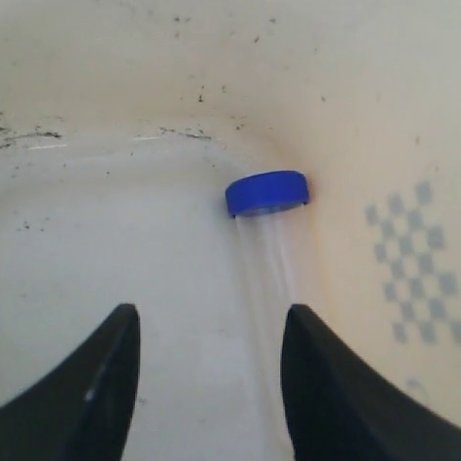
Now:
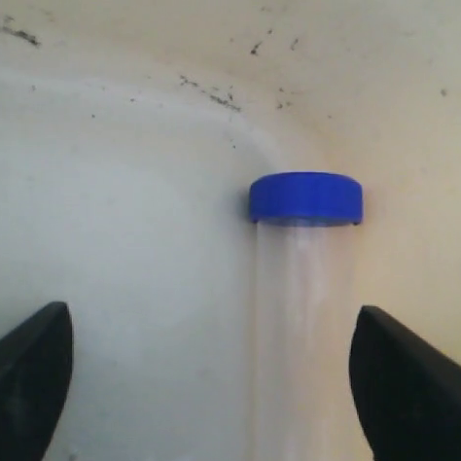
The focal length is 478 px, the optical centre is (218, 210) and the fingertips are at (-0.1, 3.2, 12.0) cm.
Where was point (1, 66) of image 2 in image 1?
[44, 159]
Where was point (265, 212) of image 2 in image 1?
[238, 209]
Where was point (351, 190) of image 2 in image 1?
[296, 179]
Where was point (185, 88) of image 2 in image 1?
[166, 135]
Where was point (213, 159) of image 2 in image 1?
[196, 181]
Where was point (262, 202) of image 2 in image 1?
[235, 202]
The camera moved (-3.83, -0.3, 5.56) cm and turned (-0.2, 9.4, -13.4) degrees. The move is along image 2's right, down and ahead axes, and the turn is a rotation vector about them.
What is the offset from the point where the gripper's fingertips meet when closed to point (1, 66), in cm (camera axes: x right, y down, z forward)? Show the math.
Same point in image 1: (44, 159)
Lens distortion: small
With the camera's turn undone = (44, 159) rotated by (0.2, -9.4, 13.4) degrees = (-32, 102)
Parallax in y = 102 - 66 = 36 px
Pixels from centre = 102 - 210 = -108 px
Depth = (focal length × move down - pixels from centre × move ahead) / parallax = (478 × (-0.3) - (-108) × 5.56) / 36 = (-143.4 - (-600.48)) / 36 = 457.08 / 36 = 12.7 cm
Right of the camera = (x - centre x) × depth / focal length = (1 - 218) × 12.7 / 478 = -5.8 cm
Down from the camera = (y - centre y) × depth / focal length = (66 - 210) × 12.7 / 478 = -3.8 cm
Offset = (right, down, depth) - fingertips = (-5.8, -3.8, 12.7) - (-0.1, 3.2, 12.0) = (-5.7, -7.0, 0.7) cm
Between the fingers? no
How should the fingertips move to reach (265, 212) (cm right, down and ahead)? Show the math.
Same point in image 1: (238, 209)
Lens distortion: small
With the camera's turn undone = (238, 209) rotated by (0.2, -9.4, 13.4) degrees = (160, 203)
Parallax in x = 160 - 265 = -105 px
Pixels from centre = 160 - 218 = -58 px
Depth = (focal length × move right - pixels from centre × move ahead) / parallax = (478 × (-3.83) - (-58) × 5.56) / (-105) = (-1830.74 - (-322.48)) / (-105) = -1508.26 / (-105) = 14.4 cm
Right of the camera = (x - centre x) × depth / focal length = (265 - 218) × 14.4 / 478 = 1.4 cm
Down from the camera = (y - centre y) × depth / focal length = (212 - 210) × 14.4 / 478 = 0.1 cm
Offset = (right, down, depth) - fingertips = (1.4, 0.1, 14.4) - (-0.1, 3.2, 12.0) = (1.5, -3.1, 2.4) cm
Between the fingers? no
